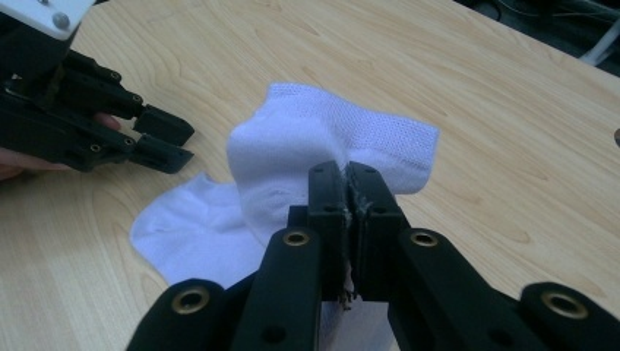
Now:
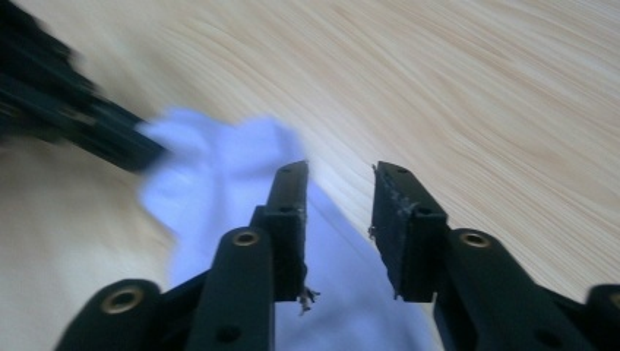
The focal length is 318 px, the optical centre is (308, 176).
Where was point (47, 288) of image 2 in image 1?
[52, 317]
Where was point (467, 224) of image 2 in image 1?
hidden
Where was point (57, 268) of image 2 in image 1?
[61, 300]
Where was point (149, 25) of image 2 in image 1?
[144, 84]
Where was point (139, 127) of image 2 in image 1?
moved
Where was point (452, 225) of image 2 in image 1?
hidden
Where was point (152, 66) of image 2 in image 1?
hidden
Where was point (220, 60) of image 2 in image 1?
[204, 116]
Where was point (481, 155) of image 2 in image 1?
[419, 199]
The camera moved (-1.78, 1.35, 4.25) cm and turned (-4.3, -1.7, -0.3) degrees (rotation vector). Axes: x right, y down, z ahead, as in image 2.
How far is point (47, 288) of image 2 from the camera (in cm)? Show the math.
Match in image 1: (52, 317)
Lens distortion: small
With the camera's turn undone = (52, 317) rotated by (4.3, 1.7, 0.3) degrees = (74, 285)
Disparity in x = 74 − 47 = 27 px
Pixels from centre = 74 − 308 = -234 px
Depth = (focal length × move right − pixels from centre × move ahead) ÷ disparity = (318 × (-1.78) − (-234) × 4.25) ÷ 27 = (-566.04 − (-994.5)) ÷ 27 = 428.46 ÷ 27 = 15.9 cm
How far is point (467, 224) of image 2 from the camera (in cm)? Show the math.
Match in image 1: hidden, so can't triangulate
Depth ≈ 17.9 cm
